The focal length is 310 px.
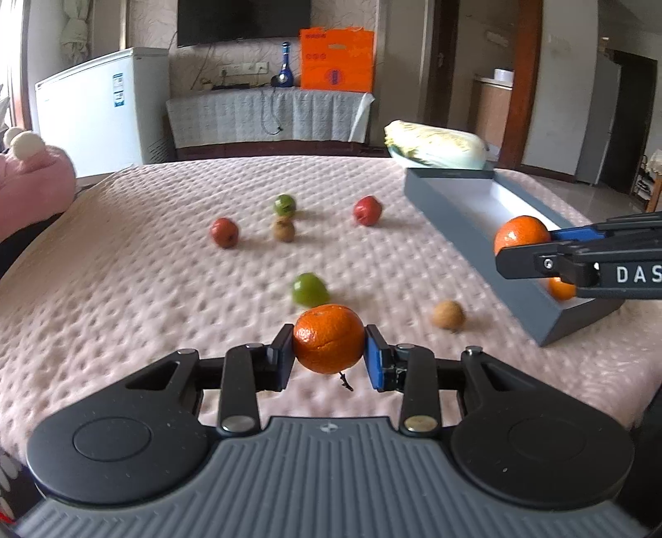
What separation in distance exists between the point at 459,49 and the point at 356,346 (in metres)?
3.846

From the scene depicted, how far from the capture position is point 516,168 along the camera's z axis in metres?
2.374

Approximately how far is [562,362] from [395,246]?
0.209 meters

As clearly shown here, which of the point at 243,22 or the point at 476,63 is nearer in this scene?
the point at 243,22

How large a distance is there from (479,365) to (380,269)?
0.208m

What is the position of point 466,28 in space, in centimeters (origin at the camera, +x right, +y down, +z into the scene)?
(155.2, -264.6, 253.8)

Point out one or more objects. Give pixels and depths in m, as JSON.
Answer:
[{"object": "box", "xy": [451, 215], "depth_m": 0.327}]

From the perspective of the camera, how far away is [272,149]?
177.0 cm

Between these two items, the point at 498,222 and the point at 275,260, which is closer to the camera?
the point at 275,260

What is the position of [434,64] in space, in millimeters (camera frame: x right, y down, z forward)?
(780, -1461, 1883)

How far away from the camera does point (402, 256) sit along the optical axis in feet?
1.023

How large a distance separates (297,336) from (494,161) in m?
3.068

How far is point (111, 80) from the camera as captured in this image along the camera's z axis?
1.175 meters

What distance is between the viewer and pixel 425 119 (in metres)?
2.100

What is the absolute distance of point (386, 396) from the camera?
0.180 metres

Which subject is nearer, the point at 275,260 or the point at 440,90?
the point at 275,260

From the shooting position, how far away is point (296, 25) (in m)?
1.611

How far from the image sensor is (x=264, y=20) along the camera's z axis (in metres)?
1.563
